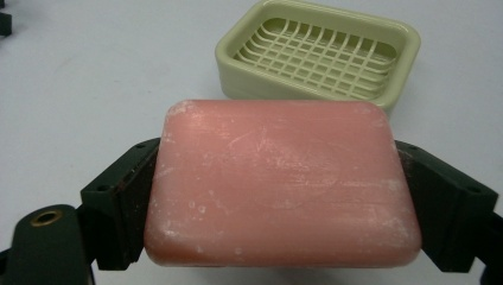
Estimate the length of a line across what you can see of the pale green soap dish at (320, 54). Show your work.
Physical size ≈ 12.5 cm
Edge pixels: (216, 45), (413, 62)
Size in pixels = √((413 − 216)² + (62 − 45)²) = 198 px
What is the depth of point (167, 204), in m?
0.069
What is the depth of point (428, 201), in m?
0.072
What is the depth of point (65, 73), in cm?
23.7
